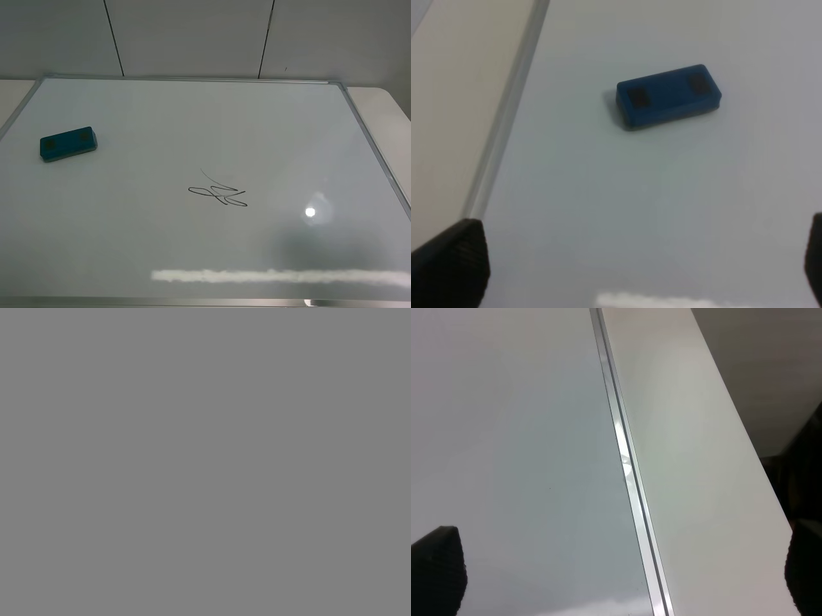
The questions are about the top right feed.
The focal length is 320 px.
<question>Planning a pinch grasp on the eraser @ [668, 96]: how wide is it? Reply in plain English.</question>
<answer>roughly 6.3 cm</answer>
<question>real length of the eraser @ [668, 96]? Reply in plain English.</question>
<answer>Maybe 12.8 cm.</answer>
